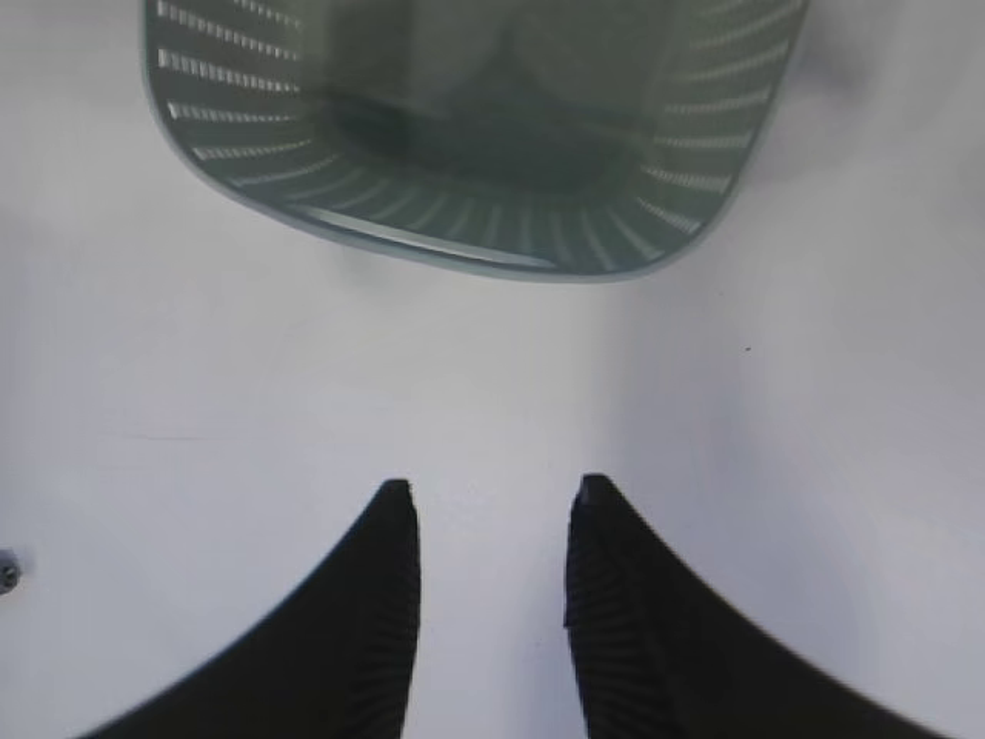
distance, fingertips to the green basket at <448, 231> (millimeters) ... 111
